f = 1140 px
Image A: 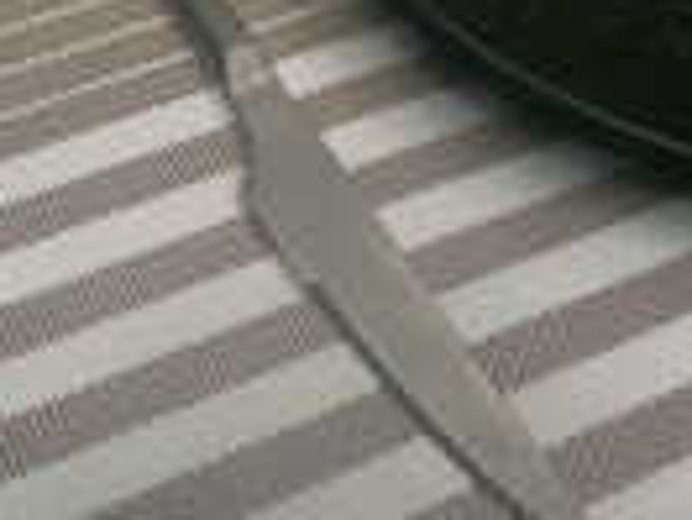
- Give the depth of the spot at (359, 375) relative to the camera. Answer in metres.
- 0.213 m
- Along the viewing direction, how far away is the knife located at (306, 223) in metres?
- 0.229 m
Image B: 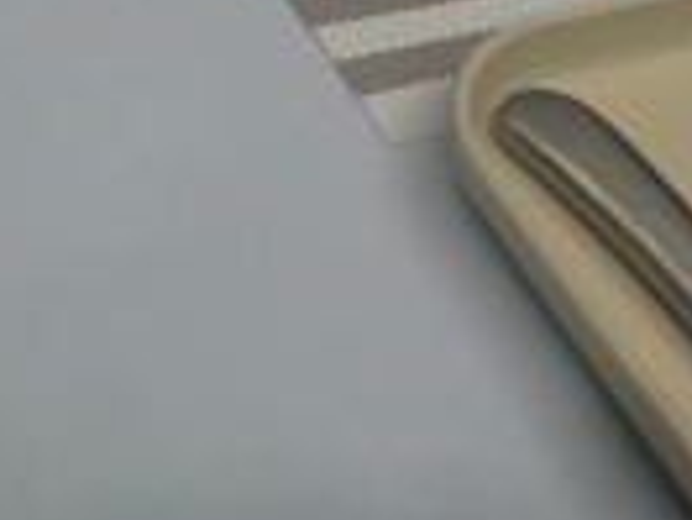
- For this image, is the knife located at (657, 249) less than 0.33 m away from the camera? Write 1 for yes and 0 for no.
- 1
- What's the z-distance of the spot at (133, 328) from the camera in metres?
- 0.184 m
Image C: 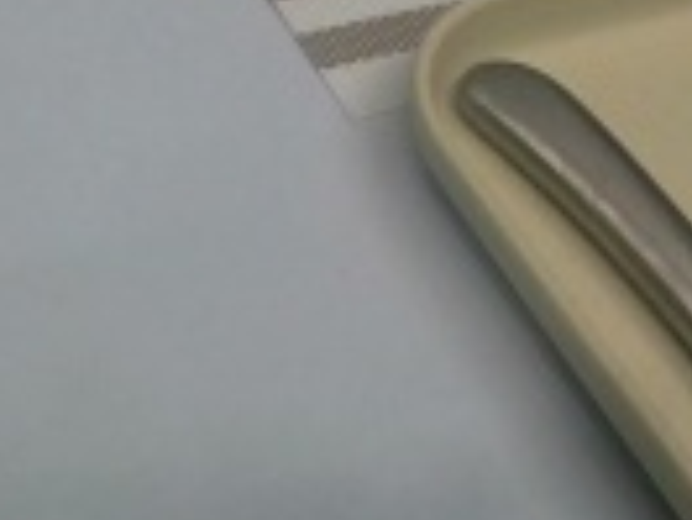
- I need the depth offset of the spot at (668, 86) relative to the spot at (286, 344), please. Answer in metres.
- 0.045 m
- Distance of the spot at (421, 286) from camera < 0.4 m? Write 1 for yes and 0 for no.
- 1
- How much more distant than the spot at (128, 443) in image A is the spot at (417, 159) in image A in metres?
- 0.044 m
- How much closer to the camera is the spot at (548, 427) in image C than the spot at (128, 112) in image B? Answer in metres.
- 0.040 m
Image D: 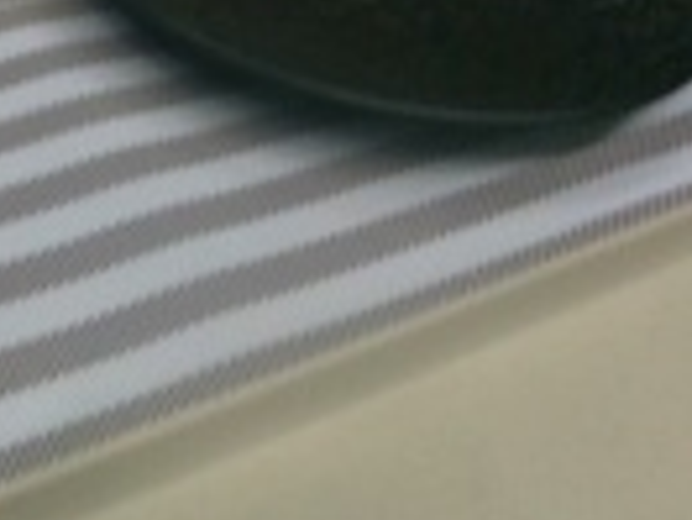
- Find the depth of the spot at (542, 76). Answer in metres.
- 0.325 m
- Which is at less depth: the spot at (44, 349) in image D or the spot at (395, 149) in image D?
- The spot at (44, 349) in image D
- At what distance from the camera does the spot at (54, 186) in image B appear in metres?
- 0.202 m
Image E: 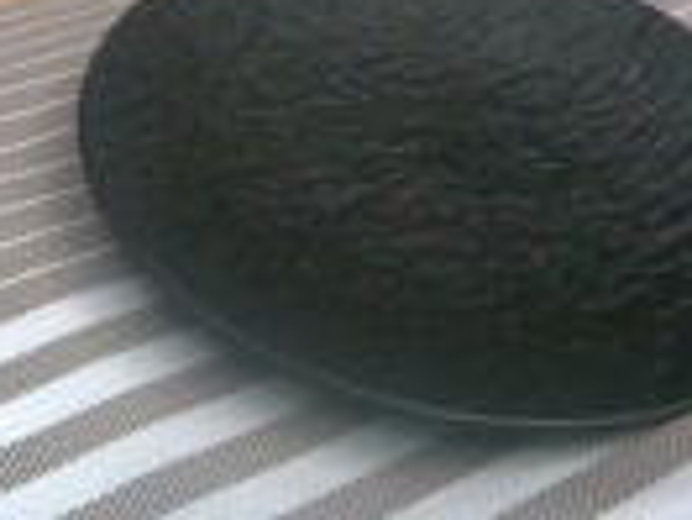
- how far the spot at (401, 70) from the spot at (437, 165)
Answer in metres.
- 0.044 m
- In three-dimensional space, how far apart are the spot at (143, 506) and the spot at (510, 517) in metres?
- 0.084 m
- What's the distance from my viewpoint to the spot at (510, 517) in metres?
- 0.277 m
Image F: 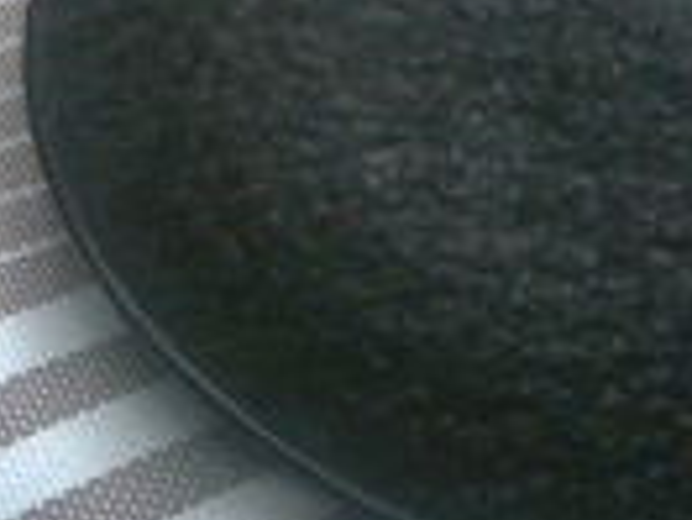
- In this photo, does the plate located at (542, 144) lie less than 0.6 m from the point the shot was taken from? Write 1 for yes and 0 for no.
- 1
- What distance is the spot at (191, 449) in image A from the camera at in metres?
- 0.201 m
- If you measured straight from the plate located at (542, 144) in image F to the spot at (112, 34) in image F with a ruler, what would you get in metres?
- 0.090 m
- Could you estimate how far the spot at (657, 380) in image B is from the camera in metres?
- 0.177 m
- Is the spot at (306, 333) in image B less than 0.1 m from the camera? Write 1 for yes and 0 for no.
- 0
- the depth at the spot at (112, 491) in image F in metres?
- 0.188 m
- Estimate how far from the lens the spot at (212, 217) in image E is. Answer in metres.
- 0.306 m
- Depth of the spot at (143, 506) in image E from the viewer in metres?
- 0.259 m
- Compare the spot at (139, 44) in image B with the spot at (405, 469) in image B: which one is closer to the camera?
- The spot at (405, 469) in image B
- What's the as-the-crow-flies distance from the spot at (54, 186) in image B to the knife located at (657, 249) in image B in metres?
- 0.103 m
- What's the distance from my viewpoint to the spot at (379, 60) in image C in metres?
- 0.225 m
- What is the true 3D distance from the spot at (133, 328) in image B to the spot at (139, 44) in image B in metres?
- 0.073 m
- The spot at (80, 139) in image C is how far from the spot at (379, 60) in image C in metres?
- 0.061 m
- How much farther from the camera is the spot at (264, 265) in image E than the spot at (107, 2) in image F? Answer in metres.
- 0.075 m
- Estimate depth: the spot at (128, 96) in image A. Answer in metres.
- 0.246 m
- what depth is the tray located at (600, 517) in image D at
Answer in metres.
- 0.244 m
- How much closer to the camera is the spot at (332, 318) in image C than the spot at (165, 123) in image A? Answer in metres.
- 0.059 m
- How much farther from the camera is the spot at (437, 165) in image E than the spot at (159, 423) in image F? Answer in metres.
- 0.149 m
